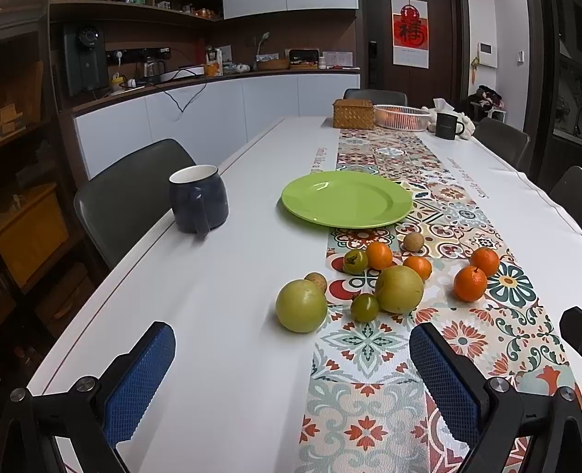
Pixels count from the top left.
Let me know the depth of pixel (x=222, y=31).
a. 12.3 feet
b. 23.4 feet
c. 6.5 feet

c

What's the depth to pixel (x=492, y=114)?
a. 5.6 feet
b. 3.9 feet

a

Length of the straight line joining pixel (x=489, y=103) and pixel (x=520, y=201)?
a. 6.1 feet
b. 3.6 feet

a

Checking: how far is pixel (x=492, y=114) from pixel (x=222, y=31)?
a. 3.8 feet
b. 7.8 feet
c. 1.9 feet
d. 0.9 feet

b

